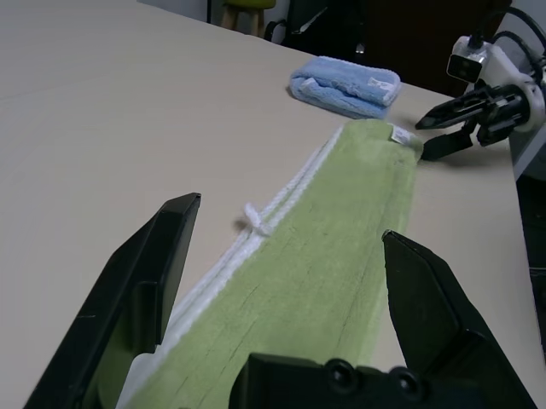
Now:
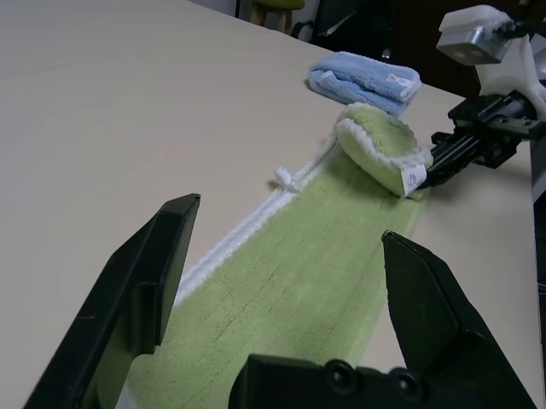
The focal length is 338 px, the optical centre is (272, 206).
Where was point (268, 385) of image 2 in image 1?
on the gripper
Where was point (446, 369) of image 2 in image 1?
on the gripper
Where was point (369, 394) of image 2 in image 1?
on the gripper
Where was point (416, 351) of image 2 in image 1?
on the gripper
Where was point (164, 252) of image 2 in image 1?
on the gripper
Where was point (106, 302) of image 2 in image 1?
on the gripper
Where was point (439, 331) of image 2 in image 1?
on the gripper
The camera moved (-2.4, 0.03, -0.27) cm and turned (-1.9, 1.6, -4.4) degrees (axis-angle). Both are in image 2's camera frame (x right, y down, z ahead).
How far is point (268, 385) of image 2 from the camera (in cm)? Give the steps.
Same point in image 1: it moves with the camera, so can't triangulate
Estimated depth ≈ 5.7 cm
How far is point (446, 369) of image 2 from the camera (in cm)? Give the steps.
Same point in image 1: it moves with the camera, so can't triangulate
Estimated depth ≈ 8.2 cm
